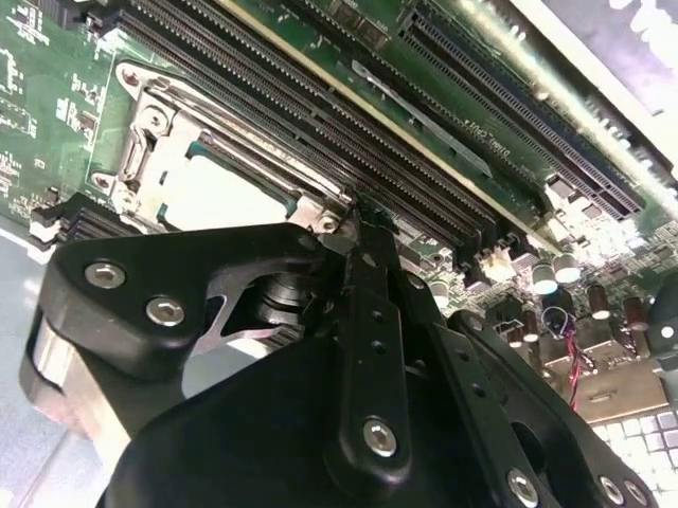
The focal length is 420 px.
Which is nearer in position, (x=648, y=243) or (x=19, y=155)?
(x=648, y=243)

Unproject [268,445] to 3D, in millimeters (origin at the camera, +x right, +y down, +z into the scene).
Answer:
(-10, 28, 61)

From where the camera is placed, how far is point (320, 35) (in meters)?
0.107

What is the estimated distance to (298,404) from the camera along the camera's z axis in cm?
6.9

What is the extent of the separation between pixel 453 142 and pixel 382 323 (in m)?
0.058

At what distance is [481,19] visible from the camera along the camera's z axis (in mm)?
104

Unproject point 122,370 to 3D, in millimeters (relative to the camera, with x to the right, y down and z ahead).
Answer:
(-35, 19, 67)

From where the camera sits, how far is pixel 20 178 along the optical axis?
0.181 metres

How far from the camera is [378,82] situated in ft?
0.352

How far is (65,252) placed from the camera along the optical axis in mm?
70

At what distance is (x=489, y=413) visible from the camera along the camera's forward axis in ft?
0.252

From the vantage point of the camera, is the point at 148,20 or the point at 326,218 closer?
the point at 148,20

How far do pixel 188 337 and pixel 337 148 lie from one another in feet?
0.287

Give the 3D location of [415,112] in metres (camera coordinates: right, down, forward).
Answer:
(0.022, -0.040, 0.119)

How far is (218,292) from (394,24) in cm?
8.1

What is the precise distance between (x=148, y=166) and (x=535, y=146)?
12.9cm

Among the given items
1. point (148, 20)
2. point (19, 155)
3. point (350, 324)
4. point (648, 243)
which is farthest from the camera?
point (19, 155)

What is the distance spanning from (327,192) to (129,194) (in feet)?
0.260

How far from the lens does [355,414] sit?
0.209ft

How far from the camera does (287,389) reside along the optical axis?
0.071 m

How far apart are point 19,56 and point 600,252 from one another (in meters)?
0.210

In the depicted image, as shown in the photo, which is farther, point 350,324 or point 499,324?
point 499,324

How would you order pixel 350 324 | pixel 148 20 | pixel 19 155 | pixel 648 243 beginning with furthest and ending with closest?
pixel 19 155, pixel 648 243, pixel 148 20, pixel 350 324
